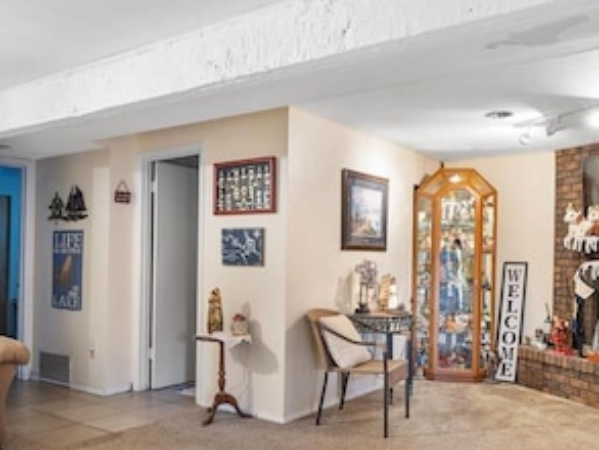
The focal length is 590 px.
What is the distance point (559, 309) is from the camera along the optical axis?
5690mm

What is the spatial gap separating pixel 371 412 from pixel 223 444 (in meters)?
1.37

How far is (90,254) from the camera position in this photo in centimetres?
539

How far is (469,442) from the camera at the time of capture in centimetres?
385

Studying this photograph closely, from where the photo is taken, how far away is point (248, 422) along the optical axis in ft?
13.9

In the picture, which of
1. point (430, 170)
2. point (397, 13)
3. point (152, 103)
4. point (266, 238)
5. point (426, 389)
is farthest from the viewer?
point (430, 170)

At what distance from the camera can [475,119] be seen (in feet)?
15.5

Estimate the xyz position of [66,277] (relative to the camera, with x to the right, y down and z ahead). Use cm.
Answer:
(-221, 51, 557)

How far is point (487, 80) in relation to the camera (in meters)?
3.71

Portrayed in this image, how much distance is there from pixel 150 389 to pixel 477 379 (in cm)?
316

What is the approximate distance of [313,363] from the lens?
4661 mm

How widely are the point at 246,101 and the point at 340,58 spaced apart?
155 centimetres

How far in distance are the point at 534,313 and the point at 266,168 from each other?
3.27 meters

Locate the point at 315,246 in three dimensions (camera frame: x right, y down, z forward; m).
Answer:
(0.13, 0.18, 4.66)

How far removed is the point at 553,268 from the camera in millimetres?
5819

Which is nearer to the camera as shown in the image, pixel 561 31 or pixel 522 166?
pixel 561 31

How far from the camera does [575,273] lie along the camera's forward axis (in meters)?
5.54

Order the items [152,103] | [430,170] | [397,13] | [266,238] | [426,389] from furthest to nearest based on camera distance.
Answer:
1. [430,170]
2. [426,389]
3. [266,238]
4. [152,103]
5. [397,13]

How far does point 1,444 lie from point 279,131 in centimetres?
279

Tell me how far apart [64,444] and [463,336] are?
3903mm

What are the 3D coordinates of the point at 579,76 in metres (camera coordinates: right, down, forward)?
(1.68, -0.88, 3.62)

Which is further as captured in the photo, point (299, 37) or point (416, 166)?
point (416, 166)

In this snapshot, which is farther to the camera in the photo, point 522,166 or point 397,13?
point 522,166
